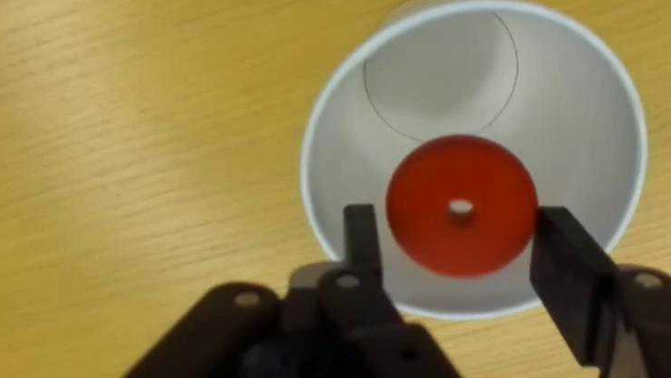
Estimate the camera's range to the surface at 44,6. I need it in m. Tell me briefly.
0.272 m.
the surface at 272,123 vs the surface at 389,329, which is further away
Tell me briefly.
The surface at 272,123 is the farther one.
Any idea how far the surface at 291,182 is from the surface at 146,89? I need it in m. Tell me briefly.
That's roughly 0.074 m.
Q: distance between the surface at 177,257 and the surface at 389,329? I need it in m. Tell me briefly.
Looks like 0.233 m.
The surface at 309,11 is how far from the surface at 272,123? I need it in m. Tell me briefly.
About 0.051 m apart.
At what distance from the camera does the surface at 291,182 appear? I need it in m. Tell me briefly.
Close to 0.298 m.
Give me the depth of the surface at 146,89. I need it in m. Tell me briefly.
Roughly 0.285 m from the viewpoint.
